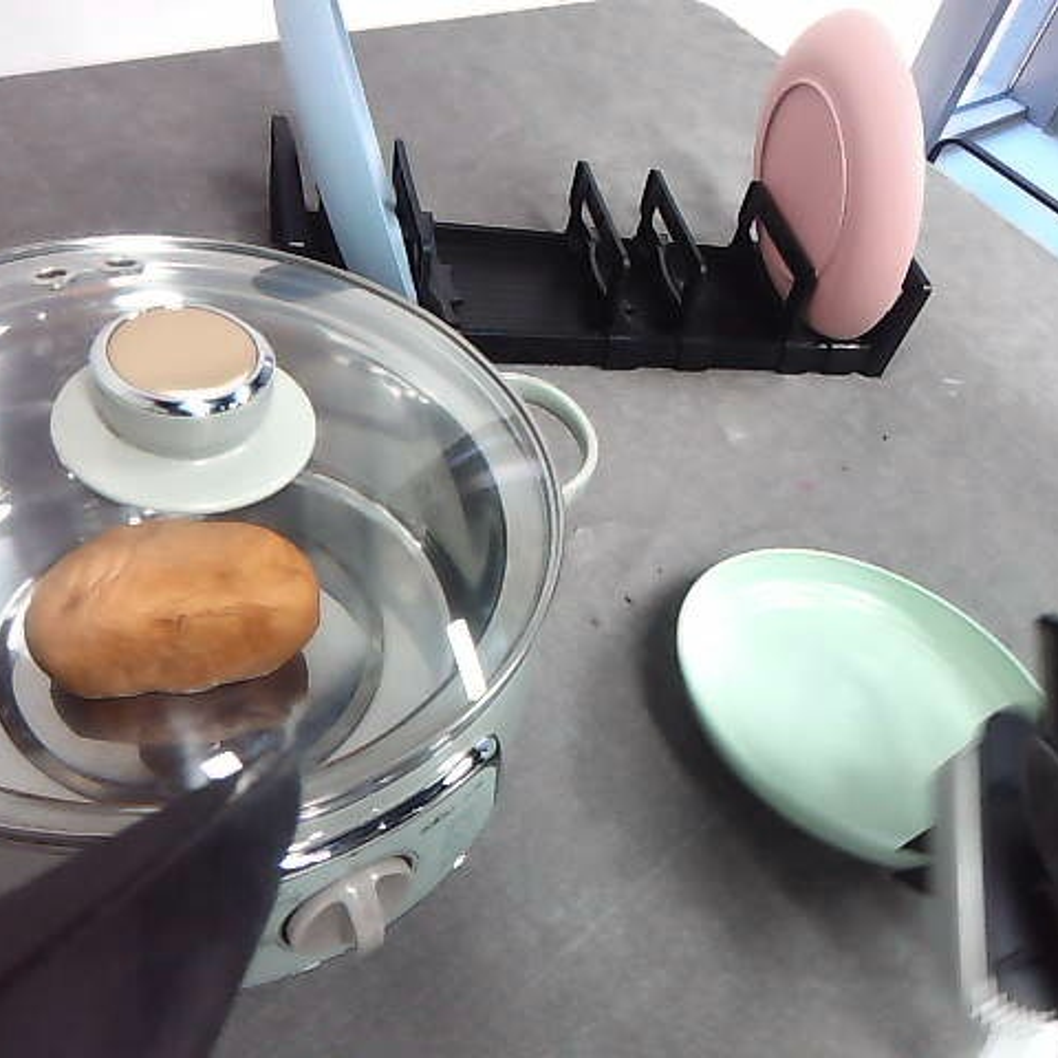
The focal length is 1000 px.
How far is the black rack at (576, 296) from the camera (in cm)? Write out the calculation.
Actual size ≈ 12.2 cm
Opposite edges: (644, 364), (666, 182)
Size in pixels = sqrt((666 - 644)^2 + (364 - 182)^2) = 183 px
Distance from the camera = focal length * actual size / size in pixels = 1000 * 12.2 / 183 = 66.7 cm
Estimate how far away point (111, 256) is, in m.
0.363
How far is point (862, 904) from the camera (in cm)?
45.0
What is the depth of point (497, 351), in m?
0.610
